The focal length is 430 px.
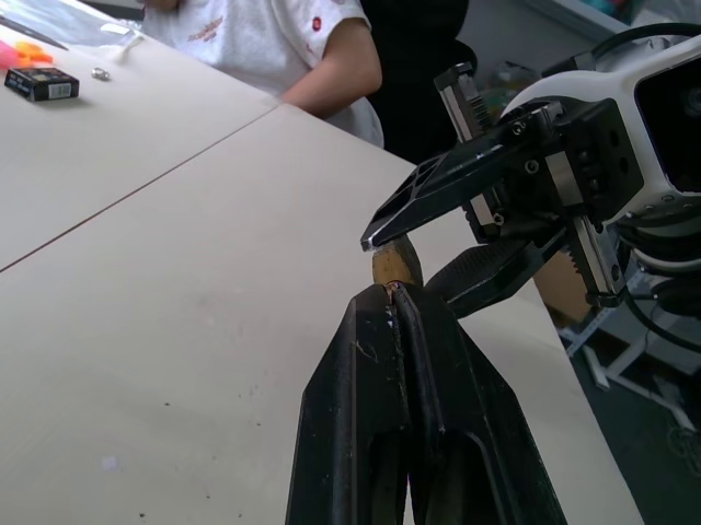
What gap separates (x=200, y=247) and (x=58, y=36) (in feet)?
1.27

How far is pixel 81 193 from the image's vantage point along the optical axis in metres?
0.29

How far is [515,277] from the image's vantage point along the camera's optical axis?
0.483 ft

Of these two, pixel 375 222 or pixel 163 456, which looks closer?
pixel 375 222

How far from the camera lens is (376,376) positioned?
64mm

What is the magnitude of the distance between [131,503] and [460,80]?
7.93 inches

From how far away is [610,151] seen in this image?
0.14m

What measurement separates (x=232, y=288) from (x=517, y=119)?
0.20 meters

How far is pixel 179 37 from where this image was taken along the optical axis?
2.632 feet

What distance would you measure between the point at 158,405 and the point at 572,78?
218 millimetres

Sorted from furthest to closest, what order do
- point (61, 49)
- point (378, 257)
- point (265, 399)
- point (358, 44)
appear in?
1. point (358, 44)
2. point (61, 49)
3. point (265, 399)
4. point (378, 257)

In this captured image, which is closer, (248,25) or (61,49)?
(61,49)

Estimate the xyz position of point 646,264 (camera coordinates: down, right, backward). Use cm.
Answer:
(0.0, 19.0, -27.4)

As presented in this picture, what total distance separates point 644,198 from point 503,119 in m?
0.06

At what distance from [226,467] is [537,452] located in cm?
15.7

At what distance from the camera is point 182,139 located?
0.41 meters

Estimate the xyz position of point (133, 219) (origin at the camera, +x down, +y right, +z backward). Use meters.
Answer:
(-0.030, -0.145, -0.288)

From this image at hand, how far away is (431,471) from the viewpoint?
2.34 inches

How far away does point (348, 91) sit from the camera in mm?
736

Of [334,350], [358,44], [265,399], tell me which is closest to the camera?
[334,350]

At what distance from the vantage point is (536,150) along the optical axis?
14.3 centimetres

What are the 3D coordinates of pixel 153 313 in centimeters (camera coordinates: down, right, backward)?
(2.7, -10.6, -23.3)
